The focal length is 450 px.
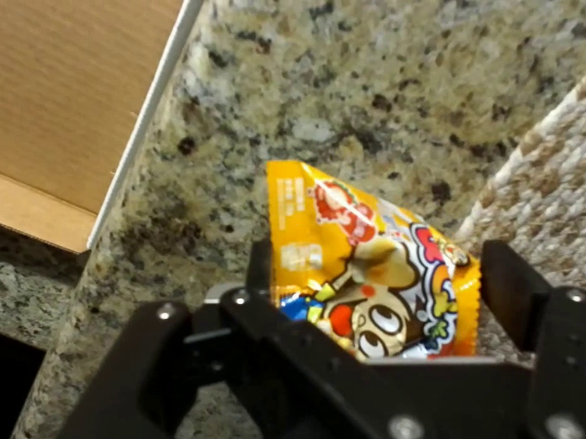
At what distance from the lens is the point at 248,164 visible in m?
0.174

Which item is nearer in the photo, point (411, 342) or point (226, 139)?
point (411, 342)

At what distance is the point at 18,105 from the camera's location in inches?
10.96

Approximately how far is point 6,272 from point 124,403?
31.9 centimetres

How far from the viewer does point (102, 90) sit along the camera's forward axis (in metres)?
0.273

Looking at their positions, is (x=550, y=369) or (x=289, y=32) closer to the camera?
(x=550, y=369)

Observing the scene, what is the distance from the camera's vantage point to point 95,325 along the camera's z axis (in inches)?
8.39

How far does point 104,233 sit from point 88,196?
126 mm

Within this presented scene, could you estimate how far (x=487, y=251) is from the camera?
0.521ft

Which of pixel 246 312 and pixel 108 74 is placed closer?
pixel 246 312

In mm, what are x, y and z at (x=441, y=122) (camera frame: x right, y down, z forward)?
(55, -36, 166)

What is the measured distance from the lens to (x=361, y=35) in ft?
0.499

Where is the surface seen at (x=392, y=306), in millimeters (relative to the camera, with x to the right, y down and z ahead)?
(33, 29, 147)

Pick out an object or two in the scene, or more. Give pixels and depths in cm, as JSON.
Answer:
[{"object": "yellow-orange packet", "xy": [332, 231], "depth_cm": 14.7}]

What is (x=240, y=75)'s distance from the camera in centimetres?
15.9

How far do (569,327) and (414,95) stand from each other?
0.094 metres

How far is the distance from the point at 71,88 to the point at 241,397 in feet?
0.766

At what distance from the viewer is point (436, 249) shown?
148 mm
